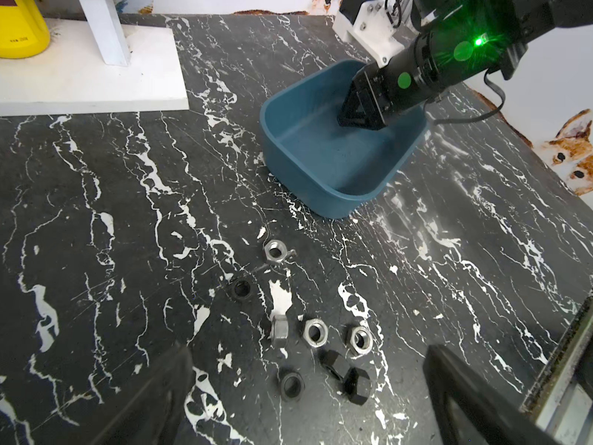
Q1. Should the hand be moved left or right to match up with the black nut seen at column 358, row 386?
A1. right

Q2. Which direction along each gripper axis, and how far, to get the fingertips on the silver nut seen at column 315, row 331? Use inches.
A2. right by 0.2, then down by 4.7, then forward by 4.4

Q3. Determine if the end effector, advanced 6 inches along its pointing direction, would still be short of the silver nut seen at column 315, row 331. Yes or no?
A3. No.

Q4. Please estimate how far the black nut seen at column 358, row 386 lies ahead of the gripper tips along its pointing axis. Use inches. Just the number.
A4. 2.6

